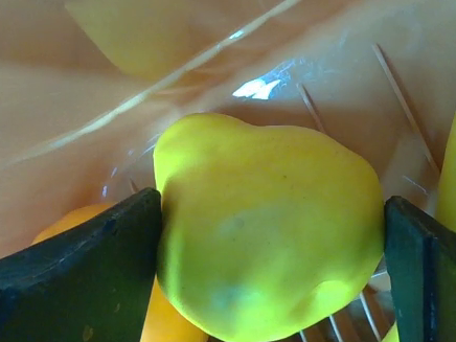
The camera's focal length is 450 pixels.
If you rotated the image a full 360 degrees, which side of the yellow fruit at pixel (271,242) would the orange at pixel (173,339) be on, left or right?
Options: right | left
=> left
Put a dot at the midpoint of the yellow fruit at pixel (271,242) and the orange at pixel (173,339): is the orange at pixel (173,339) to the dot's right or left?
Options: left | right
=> left
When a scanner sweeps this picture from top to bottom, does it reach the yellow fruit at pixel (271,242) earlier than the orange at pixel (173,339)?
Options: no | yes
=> yes
